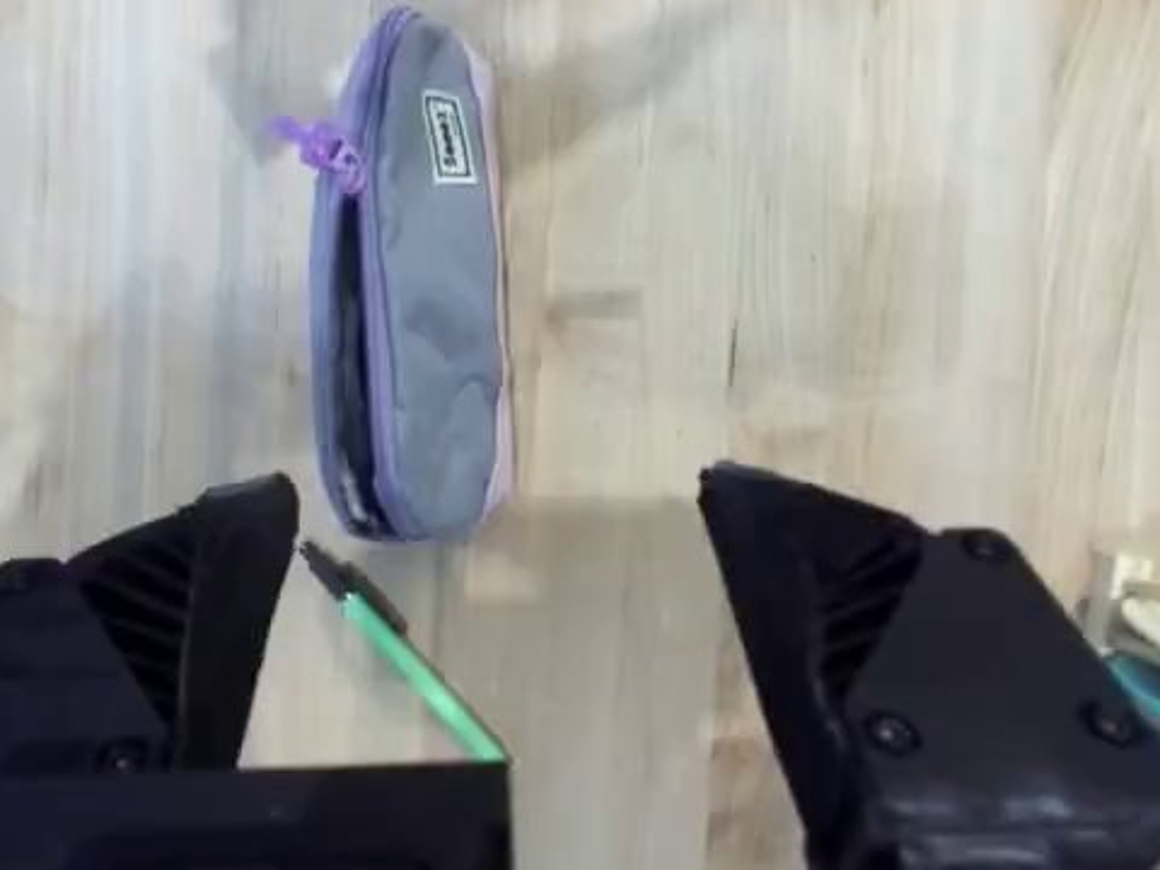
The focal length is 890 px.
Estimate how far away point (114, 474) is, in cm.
43.6
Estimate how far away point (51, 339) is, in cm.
43.6
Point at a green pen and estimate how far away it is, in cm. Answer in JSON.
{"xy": [373, 615], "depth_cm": 42.1}
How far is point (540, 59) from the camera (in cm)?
42.0
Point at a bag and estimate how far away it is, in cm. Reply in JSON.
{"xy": [412, 366], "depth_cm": 32.6}
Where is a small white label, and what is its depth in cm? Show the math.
Location: (443, 107)
Edges: (442, 93), (456, 181)
Size in the image = √((456 − 442)² + (181 − 93)²) = 89 px
Real size ≈ 3.6 cm
Distance = focal length × real size / size in the image = 890 × 3.6 / 89 = 36.0 cm
